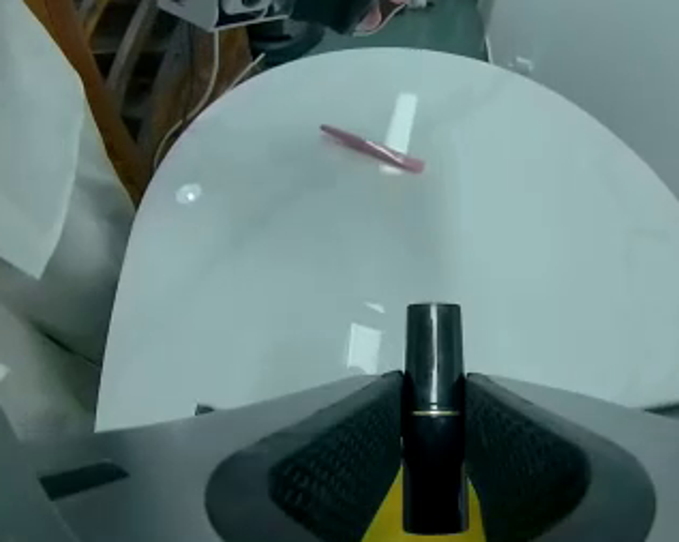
1. Point to a lipstick.
[433, 363]
2. the camera and the thin pink stick less than 40 cm apart?
yes
